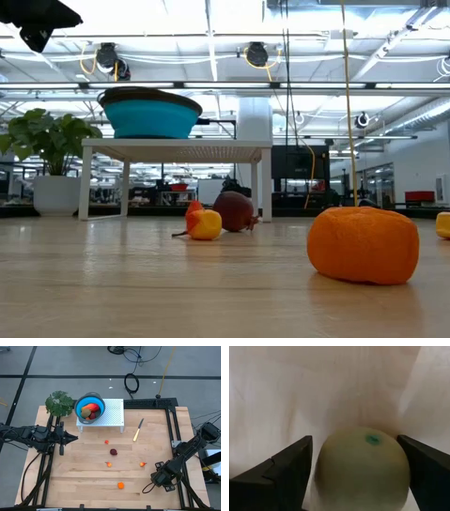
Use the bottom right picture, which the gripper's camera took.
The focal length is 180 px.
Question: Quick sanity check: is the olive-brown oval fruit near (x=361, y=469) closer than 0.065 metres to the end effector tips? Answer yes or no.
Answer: yes

